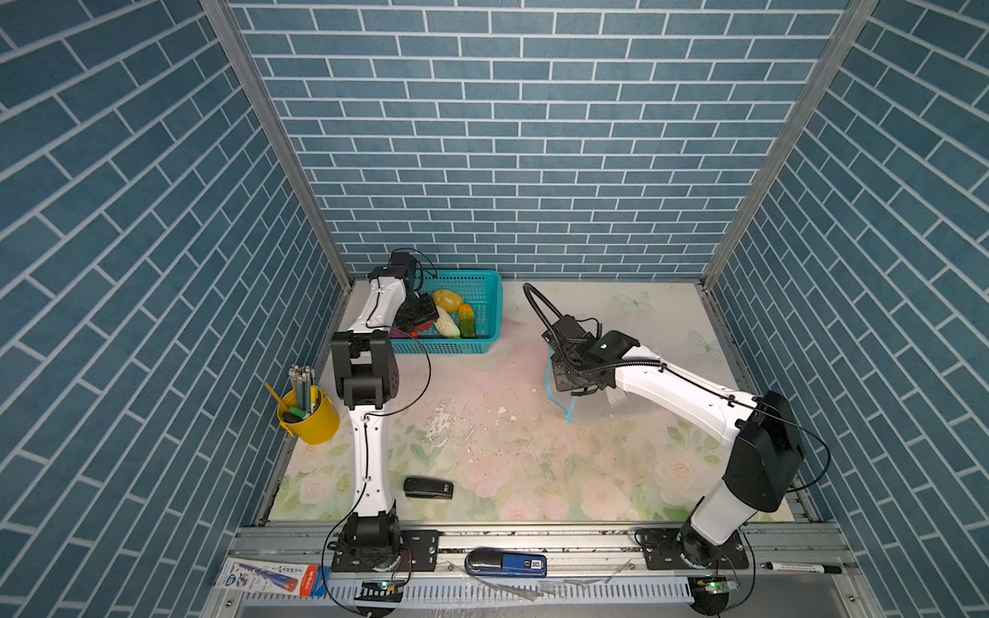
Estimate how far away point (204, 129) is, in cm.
69.0
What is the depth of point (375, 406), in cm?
64.7
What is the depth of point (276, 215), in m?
0.910
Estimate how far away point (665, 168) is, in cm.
96.9
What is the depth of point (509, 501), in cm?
81.7
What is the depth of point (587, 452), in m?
0.885
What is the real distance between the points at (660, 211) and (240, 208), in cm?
102.3
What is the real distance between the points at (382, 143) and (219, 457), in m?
0.753
